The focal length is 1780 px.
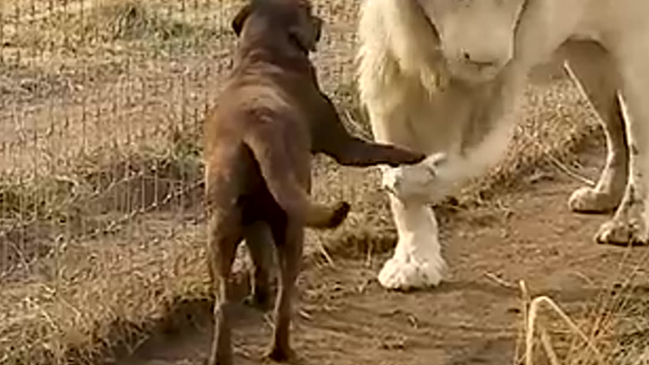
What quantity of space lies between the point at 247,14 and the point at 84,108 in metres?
2.48

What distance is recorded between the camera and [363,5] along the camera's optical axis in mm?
5400

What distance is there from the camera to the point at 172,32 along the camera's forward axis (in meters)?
8.44

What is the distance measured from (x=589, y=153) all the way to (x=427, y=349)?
8.60 ft

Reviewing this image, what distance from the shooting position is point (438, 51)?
16.6ft

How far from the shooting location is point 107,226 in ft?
19.0

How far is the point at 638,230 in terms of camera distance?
237 inches

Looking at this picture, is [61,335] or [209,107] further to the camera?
[209,107]

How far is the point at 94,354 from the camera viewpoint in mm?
4728

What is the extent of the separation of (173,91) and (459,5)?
2.69 metres

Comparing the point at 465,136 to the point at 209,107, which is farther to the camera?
the point at 209,107

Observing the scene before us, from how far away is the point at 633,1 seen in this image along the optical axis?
5.76 meters

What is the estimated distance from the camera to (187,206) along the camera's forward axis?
20.1 feet

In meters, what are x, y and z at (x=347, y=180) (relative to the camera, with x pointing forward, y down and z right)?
(6.36, -0.01, 0.08)

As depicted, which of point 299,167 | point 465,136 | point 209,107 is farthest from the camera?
point 209,107

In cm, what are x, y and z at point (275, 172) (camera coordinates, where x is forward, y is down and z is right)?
(424, -2, -12)

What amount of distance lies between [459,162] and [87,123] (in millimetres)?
2171

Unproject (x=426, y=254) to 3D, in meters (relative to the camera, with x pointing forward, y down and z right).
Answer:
(5.54, 0.22, 0.32)

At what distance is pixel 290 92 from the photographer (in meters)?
4.58

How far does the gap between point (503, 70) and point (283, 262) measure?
3.36ft

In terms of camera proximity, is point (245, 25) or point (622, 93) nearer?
point (245, 25)

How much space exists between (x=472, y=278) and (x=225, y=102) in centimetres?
147

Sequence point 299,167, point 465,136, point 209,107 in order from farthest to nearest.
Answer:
1. point 209,107
2. point 465,136
3. point 299,167
